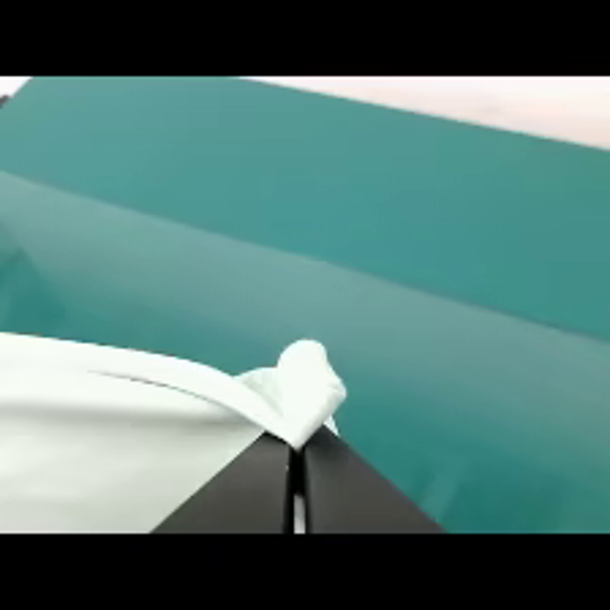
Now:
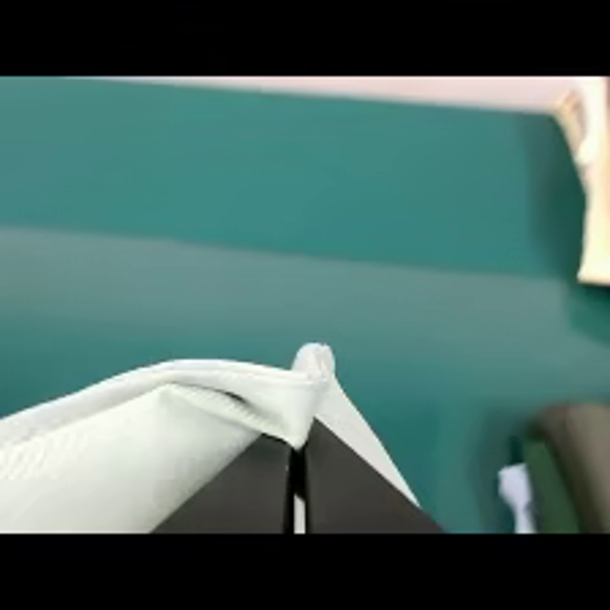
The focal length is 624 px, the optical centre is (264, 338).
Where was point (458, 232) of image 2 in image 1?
out of view
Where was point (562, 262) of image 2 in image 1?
out of view
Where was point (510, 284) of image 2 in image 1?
out of view
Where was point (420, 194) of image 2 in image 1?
out of view
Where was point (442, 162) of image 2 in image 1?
out of view
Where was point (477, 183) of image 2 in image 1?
out of view
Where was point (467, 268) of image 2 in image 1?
out of view
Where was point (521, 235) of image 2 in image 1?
out of view
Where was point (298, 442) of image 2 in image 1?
moved
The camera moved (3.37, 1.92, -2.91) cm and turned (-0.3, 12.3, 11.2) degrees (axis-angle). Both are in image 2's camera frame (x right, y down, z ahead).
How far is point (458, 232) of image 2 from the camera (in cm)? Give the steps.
Match in image 1: out of view, so can't triangulate
Depth ≈ 71.8 cm
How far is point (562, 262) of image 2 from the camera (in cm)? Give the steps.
Match in image 1: out of view, so can't triangulate
Depth ≈ 69.0 cm
